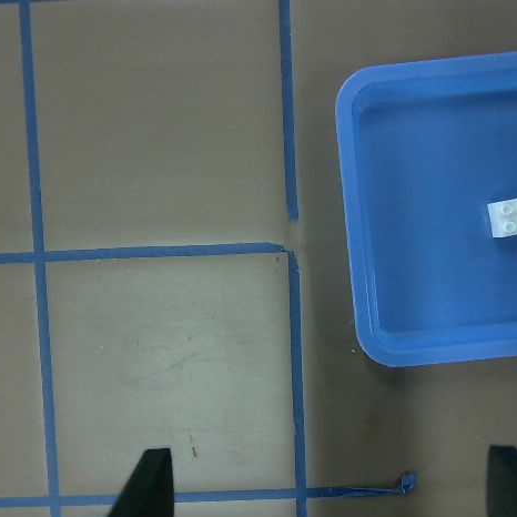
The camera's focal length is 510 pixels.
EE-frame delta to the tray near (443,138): 12.5 centimeters right, then 14.2 centimeters up, then 33.9 centimeters forward
